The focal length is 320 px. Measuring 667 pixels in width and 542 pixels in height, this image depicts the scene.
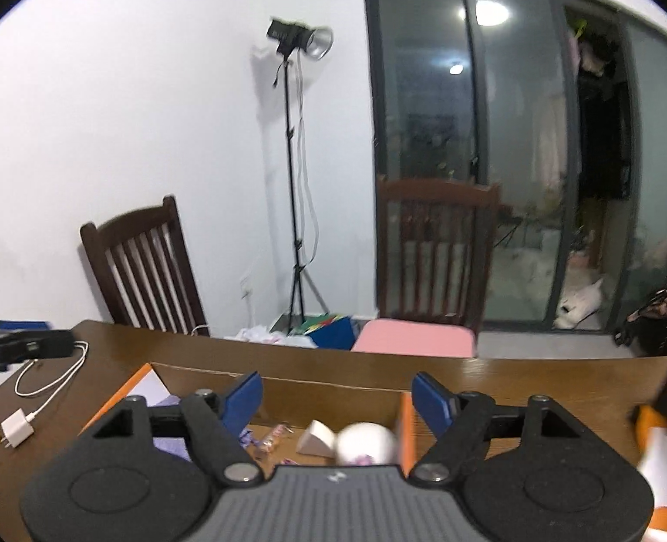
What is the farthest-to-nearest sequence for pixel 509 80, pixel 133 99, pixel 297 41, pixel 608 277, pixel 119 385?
pixel 608 277
pixel 509 80
pixel 297 41
pixel 133 99
pixel 119 385

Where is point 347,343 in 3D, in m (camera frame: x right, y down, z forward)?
(0.067, 0.344, 1.510)

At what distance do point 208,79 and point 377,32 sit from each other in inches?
38.16

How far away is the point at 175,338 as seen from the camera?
56.5cm

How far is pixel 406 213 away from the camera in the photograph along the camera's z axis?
1.187 meters

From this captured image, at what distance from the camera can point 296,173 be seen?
1676 millimetres

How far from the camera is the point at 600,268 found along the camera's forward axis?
187.9 cm

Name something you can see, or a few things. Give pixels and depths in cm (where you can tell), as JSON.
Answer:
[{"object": "purple cloth", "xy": [172, 444]}, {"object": "white ball", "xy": [367, 442], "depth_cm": 28.1}, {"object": "box", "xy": [294, 385], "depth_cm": 33.3}, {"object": "white wedge", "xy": [316, 438], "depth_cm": 30.1}]

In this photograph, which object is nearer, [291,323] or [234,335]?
[234,335]

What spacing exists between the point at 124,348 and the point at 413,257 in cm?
101.1

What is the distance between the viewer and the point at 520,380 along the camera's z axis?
395mm

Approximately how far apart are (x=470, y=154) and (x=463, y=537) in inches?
73.97

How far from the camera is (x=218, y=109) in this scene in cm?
124.3

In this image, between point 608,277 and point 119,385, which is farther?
point 608,277

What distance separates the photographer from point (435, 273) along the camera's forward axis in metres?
1.190

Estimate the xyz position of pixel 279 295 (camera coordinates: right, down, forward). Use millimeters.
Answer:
(-339, 154, 2021)

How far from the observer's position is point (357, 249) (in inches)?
71.60

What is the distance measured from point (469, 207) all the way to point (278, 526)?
1.030m
